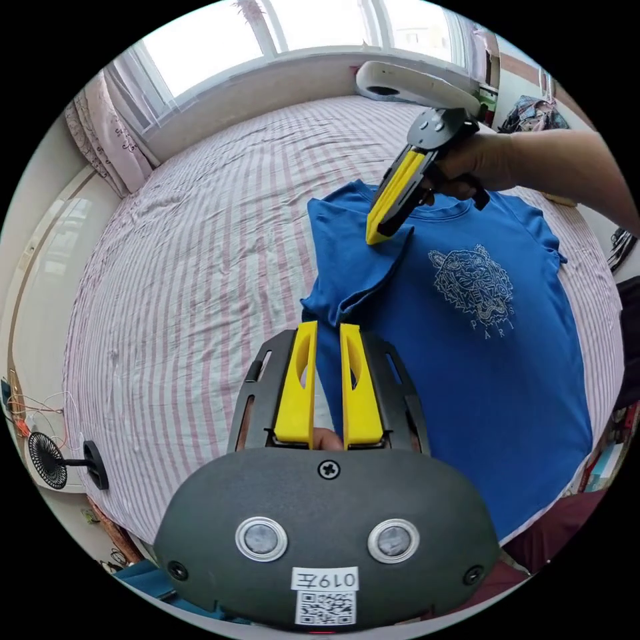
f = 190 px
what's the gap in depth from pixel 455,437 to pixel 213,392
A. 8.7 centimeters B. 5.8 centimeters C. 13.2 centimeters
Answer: A. 8.7 centimeters
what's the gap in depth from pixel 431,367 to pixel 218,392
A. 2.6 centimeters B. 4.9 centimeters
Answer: B. 4.9 centimeters
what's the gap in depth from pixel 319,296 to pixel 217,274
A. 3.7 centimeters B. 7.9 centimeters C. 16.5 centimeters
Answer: B. 7.9 centimeters
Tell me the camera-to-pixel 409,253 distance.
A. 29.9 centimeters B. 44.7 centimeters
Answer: A. 29.9 centimeters
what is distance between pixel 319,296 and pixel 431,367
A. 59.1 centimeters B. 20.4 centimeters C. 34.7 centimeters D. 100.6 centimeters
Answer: B. 20.4 centimeters
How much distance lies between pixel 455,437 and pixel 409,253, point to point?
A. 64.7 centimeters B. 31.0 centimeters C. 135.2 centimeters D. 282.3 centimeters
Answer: B. 31.0 centimeters
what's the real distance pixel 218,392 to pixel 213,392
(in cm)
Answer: 1.2 centimeters
